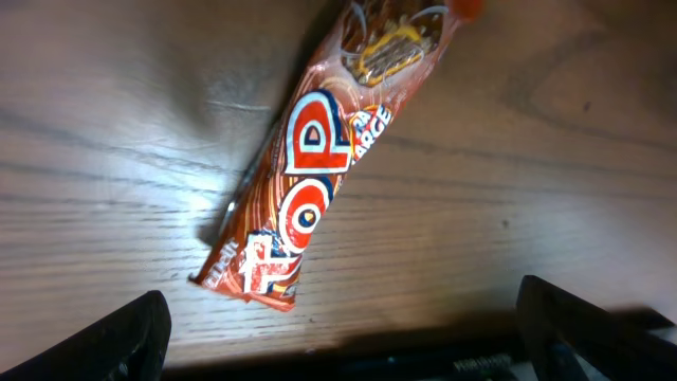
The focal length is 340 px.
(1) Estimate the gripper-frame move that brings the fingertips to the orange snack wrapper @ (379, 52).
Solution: right: 1.6 centimeters, up: 6.4 centimeters, forward: 6.7 centimeters
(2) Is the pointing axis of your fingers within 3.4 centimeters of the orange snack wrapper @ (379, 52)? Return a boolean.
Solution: false
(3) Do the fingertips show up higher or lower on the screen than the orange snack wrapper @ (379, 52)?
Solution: lower
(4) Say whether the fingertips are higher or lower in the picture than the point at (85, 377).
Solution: higher
